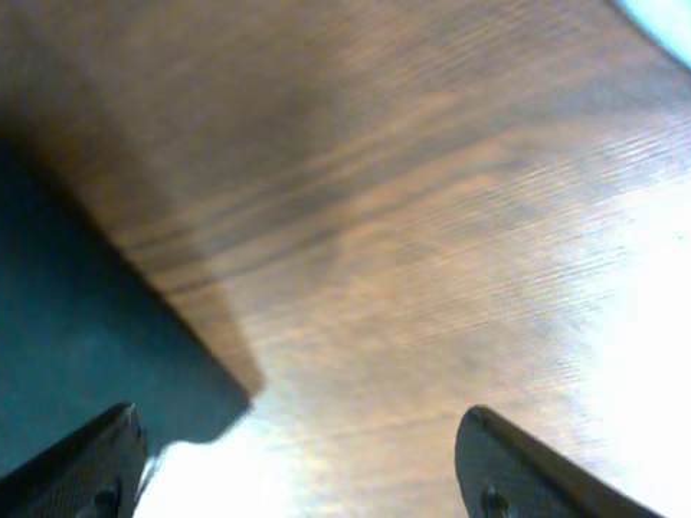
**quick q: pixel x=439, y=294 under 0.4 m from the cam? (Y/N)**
Y

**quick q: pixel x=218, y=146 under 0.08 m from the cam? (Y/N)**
N

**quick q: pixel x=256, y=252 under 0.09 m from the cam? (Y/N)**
N

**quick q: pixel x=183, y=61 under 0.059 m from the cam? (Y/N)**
N

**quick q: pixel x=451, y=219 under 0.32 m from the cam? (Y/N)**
Y

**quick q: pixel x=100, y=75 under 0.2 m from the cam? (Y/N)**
Y

